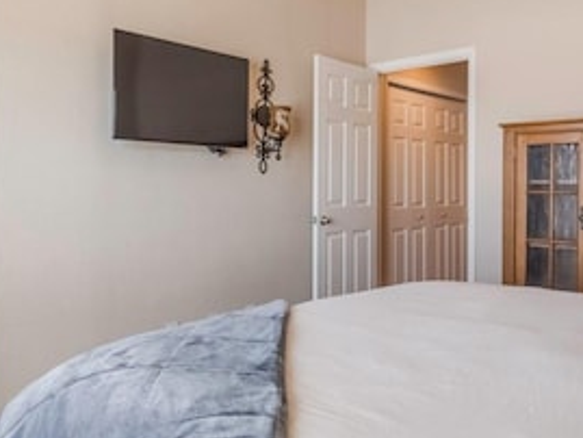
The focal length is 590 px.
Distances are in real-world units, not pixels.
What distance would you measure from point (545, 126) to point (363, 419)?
7.91ft

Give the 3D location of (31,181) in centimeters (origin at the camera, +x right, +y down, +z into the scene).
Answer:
(-114, -17, 250)

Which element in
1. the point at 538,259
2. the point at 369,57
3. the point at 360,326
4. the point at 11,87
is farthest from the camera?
the point at 369,57

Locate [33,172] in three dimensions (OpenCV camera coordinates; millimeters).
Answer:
(-1134, -208, 2507)

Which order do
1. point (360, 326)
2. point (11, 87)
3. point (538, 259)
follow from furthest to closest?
1. point (538, 259)
2. point (11, 87)
3. point (360, 326)

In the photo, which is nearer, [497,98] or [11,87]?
[11,87]

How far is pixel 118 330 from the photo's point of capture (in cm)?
285

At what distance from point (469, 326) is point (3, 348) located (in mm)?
1908

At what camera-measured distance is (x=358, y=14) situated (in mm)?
4068

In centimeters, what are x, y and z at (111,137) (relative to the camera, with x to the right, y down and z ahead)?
(-87, -39, 275)

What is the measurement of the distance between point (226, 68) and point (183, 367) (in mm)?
2303

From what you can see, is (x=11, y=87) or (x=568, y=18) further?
(x=568, y=18)

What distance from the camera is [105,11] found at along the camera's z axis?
8.91 feet

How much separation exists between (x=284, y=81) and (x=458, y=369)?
2.63 meters

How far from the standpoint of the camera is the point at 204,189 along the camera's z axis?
3.21 meters

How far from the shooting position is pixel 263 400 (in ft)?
3.34

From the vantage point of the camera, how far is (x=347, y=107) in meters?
3.85

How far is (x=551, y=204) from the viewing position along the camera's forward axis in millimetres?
3012

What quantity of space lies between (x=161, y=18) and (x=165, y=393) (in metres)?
2.36

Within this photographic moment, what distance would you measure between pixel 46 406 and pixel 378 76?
3.46m

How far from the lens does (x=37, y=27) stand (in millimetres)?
2494

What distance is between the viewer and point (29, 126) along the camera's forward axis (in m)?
2.49

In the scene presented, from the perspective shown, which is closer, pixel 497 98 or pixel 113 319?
pixel 113 319
